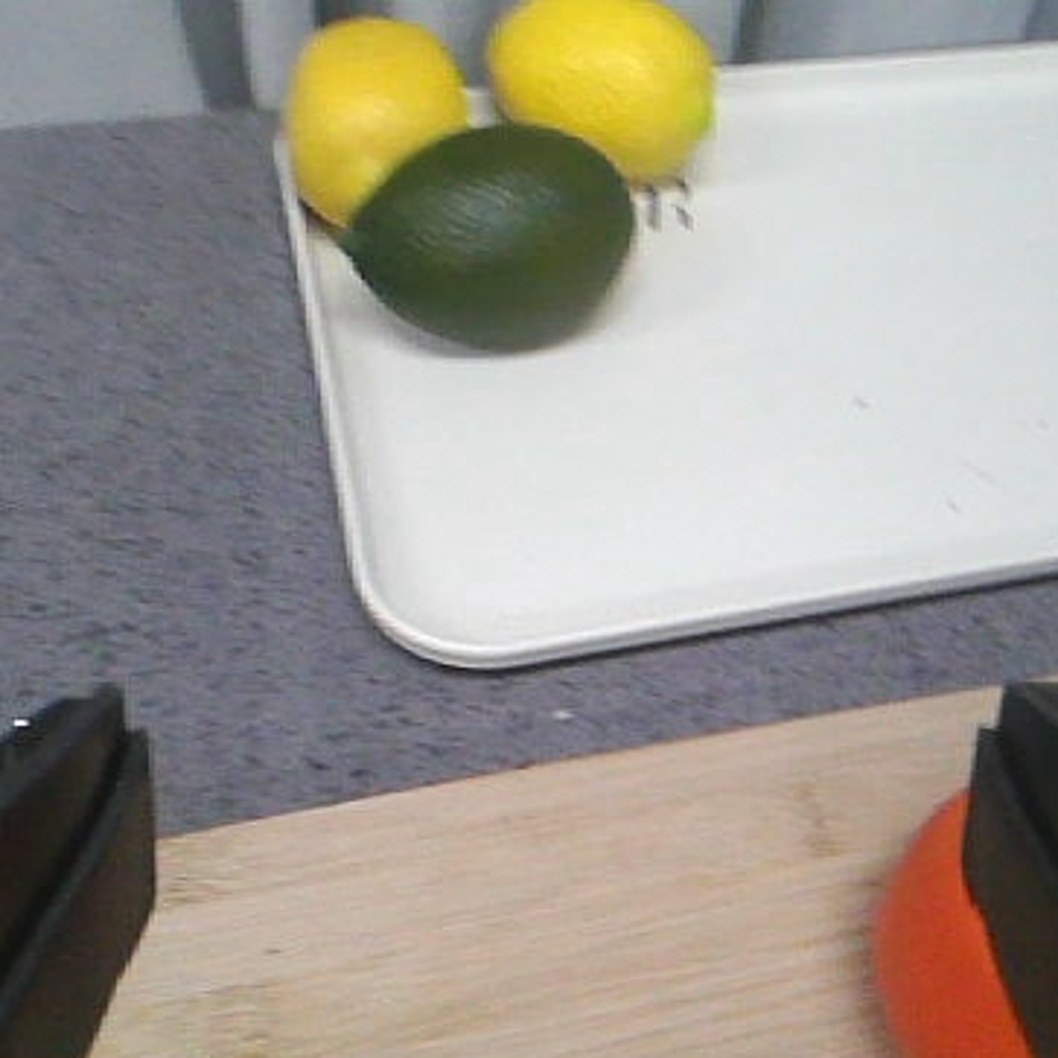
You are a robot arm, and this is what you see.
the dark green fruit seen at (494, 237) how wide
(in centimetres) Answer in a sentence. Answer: The dark green fruit seen at (494, 237) has a width of 7.5 cm.
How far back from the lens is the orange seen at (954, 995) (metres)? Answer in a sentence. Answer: The orange seen at (954, 995) is at a depth of 0.251 m.
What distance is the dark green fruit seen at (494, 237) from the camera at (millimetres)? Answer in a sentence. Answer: The dark green fruit seen at (494, 237) sits 407 mm from the camera.
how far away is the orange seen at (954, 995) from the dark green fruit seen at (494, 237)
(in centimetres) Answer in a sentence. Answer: As the crow flies, the dark green fruit seen at (494, 237) to the orange seen at (954, 995) is 23.7 cm.
